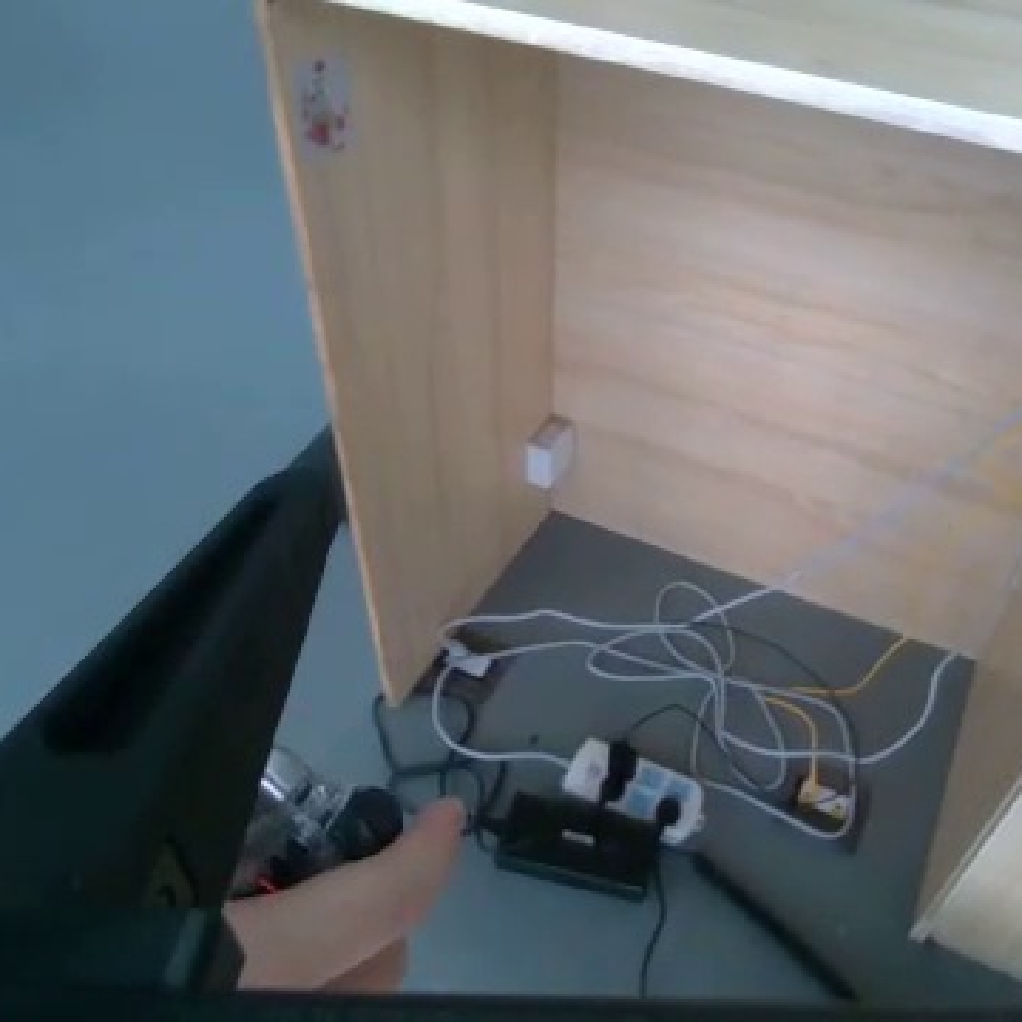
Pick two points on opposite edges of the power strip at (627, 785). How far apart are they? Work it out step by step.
Physical size ~ 18.1 cm
Edges: (572, 758), (705, 823)
Apparent size = sqrt((705 - 572)**2 + (823 - 758)**2) = 148 px
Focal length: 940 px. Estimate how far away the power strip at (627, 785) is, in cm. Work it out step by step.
Depth = focal length * physical size / apparent size = 940 * 18.1 / 148 = 115.0 cm
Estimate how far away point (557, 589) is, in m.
1.386
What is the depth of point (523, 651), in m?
1.312
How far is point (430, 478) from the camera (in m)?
1.115
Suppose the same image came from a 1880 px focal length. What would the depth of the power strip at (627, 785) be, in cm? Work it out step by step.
Depth = focal length * physical size / apparent size = 1880 * 18.1 / 148 = 229.9 cm
